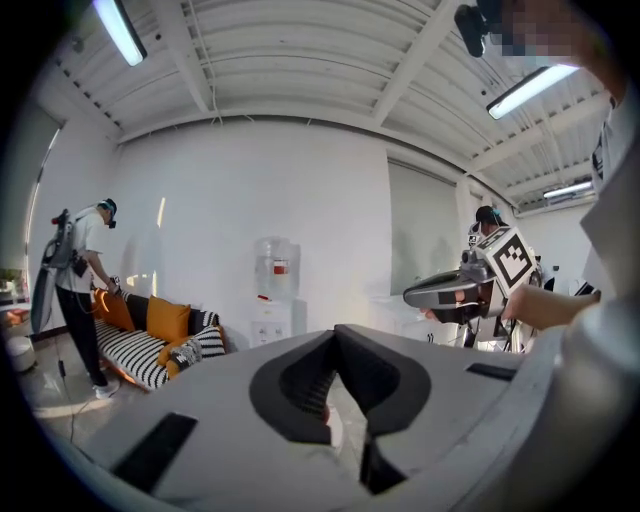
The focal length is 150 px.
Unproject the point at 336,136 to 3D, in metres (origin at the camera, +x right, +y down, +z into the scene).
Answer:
(0.109, -1.265, 1.401)

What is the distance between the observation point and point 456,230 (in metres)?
1.787

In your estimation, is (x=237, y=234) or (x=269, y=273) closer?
(x=269, y=273)

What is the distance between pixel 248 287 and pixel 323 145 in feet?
5.088

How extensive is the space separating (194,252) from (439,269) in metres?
2.690

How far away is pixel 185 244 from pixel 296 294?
1129 millimetres

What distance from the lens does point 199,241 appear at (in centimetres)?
110.9

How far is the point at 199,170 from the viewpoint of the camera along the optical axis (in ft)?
3.701

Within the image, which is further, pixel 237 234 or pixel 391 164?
pixel 391 164

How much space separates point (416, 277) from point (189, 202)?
2493 millimetres

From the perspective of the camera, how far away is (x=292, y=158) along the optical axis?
4.278ft

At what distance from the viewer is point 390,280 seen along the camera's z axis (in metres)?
1.431

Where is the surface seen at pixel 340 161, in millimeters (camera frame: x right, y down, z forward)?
(142, -926, 1391)

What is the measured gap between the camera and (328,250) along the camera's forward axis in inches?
52.00

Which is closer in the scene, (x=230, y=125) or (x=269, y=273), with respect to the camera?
(x=269, y=273)

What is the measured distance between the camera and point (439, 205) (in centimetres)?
173.9

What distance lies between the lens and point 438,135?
1.340 metres

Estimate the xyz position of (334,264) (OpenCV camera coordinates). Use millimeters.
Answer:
(72, 106, 1323)

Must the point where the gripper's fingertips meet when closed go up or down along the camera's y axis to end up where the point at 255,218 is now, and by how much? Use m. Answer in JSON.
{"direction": "up", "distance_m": 0.349}

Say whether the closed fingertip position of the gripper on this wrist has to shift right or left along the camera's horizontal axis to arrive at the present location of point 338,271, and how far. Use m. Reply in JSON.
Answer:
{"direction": "right", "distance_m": 0.100}

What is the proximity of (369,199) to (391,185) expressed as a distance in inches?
17.22

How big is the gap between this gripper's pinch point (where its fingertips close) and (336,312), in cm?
128.7

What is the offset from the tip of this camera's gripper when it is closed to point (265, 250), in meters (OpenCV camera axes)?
(-0.421, -0.067, 0.869)

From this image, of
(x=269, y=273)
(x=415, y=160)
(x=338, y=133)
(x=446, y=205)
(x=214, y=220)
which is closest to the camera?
(x=269, y=273)

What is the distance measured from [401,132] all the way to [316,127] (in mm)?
969

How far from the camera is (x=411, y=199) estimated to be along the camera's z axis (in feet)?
5.351

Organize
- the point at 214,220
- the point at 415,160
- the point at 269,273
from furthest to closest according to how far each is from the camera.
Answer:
the point at 415,160
the point at 214,220
the point at 269,273
